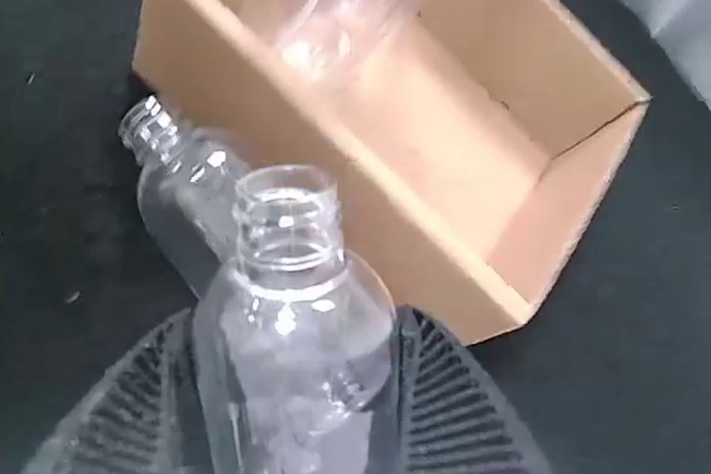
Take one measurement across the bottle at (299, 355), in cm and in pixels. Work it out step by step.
Physical size ≈ 3.8 cm
Opposite edges: (196, 355), (390, 355)
Apparent size = 390 − 196 = 194 px
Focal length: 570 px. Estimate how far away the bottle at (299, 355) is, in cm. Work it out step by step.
Distance = focal length × physical size ÷ apparent size = 570 × 3.8 ÷ 194 = 11.2 cm
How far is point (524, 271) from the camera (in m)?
0.199
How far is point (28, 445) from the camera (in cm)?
15.2
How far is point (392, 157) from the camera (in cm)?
24.2
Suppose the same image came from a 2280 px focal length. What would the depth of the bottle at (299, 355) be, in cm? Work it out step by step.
Distance = focal length × physical size ÷ apparent size = 2280 × 3.8 ÷ 194 = 44.7 cm
